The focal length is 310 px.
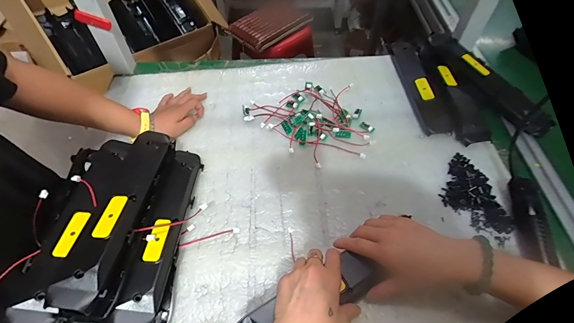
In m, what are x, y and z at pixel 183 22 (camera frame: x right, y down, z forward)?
(-0.414, -0.557, 1.249)

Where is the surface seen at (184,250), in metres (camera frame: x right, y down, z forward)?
(-0.149, 0.130, 0.456)

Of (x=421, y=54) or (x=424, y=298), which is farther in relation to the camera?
(x=421, y=54)

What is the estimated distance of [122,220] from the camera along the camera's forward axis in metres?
0.393

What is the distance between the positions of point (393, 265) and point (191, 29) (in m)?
1.191

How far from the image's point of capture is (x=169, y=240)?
1.405 feet

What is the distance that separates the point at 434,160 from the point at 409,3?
30.44 inches

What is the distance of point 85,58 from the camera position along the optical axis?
1.105 m

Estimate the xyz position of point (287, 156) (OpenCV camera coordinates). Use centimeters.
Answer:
(0.1, -0.9, 55.3)

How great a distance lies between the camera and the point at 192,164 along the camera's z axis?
526mm

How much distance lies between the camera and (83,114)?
19.15 inches

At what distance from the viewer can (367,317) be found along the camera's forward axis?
1.325ft

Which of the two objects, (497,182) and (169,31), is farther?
(169,31)

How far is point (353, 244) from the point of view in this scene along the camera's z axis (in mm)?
396

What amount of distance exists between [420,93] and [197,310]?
52.0 centimetres

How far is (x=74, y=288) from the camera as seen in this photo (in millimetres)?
336

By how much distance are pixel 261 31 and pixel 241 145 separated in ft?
2.951

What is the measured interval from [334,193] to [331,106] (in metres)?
0.184

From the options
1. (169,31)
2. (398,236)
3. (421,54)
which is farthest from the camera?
(169,31)

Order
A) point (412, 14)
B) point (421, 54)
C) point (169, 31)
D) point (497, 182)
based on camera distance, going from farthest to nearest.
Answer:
1. point (169, 31)
2. point (412, 14)
3. point (421, 54)
4. point (497, 182)

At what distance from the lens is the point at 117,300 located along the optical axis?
36.2cm

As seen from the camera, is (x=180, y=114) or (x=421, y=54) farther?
(x=421, y=54)

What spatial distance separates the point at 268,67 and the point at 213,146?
248 millimetres
